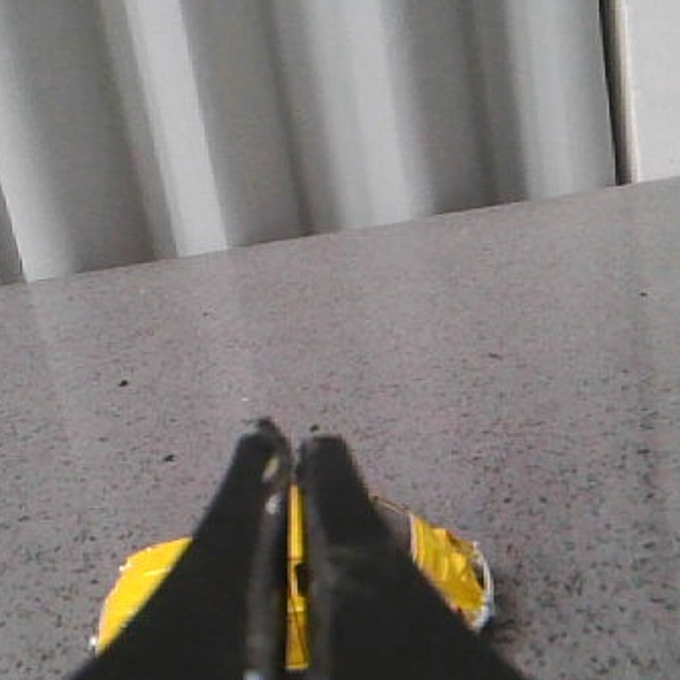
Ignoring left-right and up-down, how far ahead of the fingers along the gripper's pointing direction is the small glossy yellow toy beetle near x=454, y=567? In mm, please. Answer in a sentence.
For the fingertips to be even with the small glossy yellow toy beetle near x=454, y=567, the arm must advance 116 mm.
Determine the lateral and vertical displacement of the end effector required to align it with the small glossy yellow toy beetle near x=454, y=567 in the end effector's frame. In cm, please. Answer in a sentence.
The alignment correction needed for the small glossy yellow toy beetle near x=454, y=567 in the end effector's frame is 4.5 cm right and 10.4 cm down.
